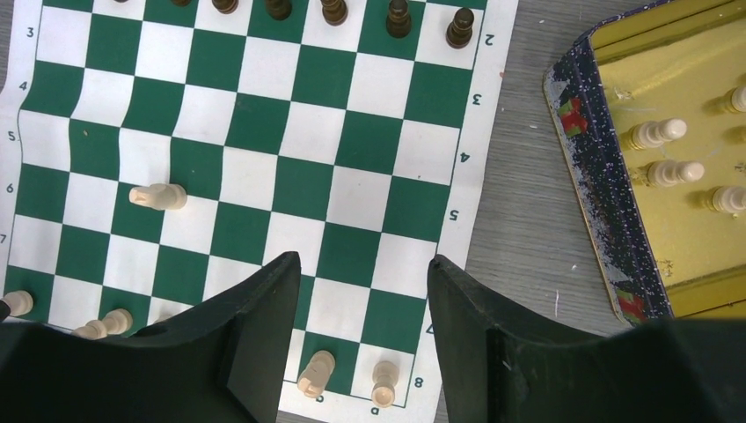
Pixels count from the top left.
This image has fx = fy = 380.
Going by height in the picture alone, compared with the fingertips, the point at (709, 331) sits lower.
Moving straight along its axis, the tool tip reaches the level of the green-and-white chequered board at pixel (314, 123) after 12.1 cm.
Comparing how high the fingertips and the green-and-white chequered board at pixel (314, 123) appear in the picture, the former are lower.
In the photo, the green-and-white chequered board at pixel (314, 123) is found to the left of the gripper.
